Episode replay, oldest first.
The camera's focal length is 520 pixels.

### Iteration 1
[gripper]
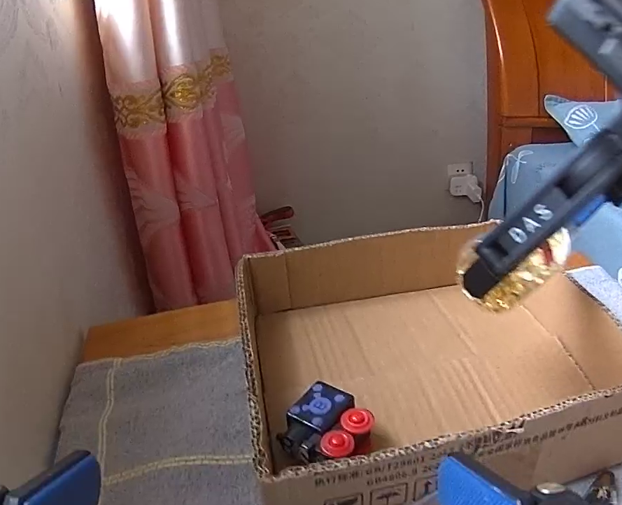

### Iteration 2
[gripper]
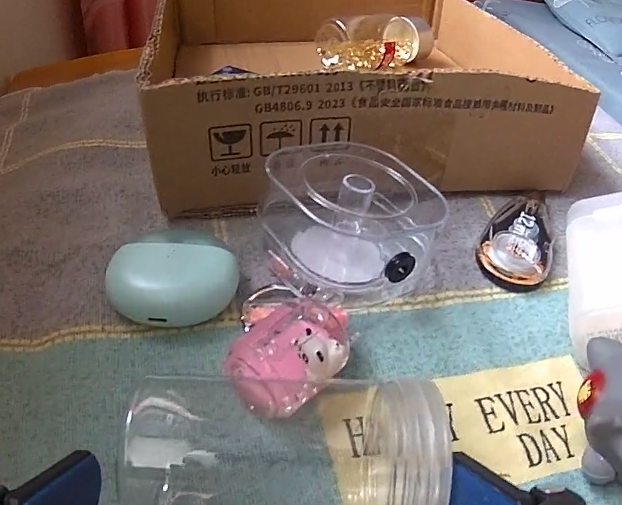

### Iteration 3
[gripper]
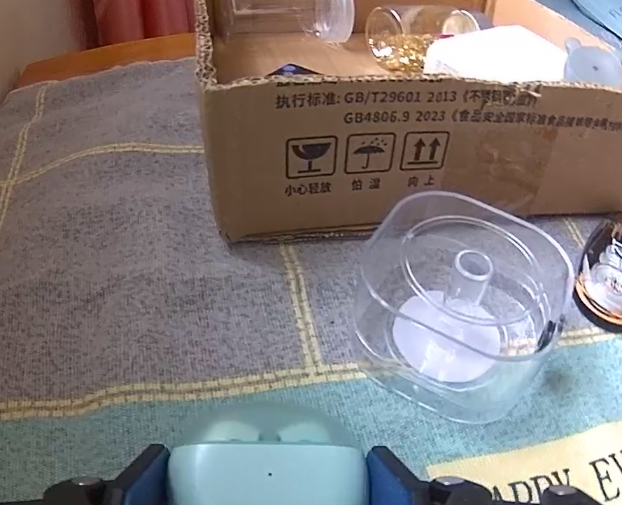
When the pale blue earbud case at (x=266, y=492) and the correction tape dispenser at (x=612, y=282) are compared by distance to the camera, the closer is the pale blue earbud case.
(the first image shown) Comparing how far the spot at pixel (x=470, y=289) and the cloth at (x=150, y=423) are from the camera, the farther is the cloth at (x=150, y=423).
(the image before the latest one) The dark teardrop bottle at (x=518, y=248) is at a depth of 10.0 inches.
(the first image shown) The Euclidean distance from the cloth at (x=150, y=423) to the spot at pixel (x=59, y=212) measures 10.0 inches.
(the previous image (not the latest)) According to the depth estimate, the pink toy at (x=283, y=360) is 7.1 inches from the camera.
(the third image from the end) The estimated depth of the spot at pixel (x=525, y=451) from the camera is 10.0 inches.
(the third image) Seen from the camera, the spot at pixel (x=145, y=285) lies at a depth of 8.3 inches.
